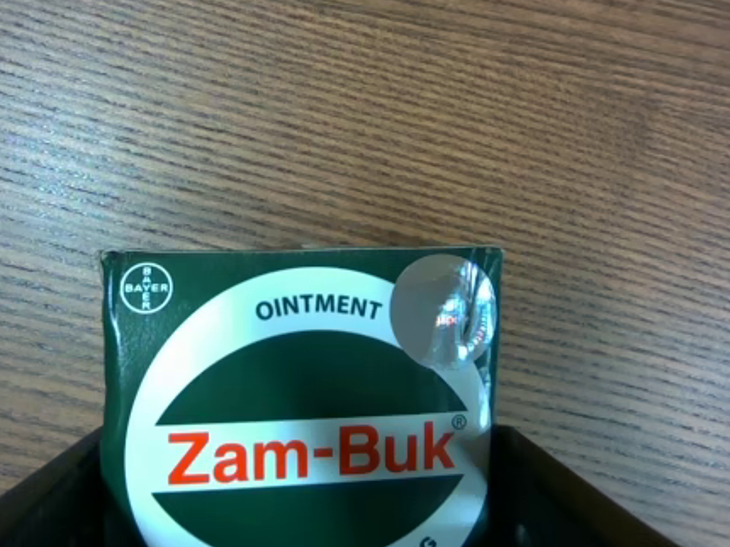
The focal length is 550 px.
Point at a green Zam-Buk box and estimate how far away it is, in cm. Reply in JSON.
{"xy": [301, 360], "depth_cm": 8.3}
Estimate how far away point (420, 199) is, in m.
0.114
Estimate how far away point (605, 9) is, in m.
0.119
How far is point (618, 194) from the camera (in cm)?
11.8
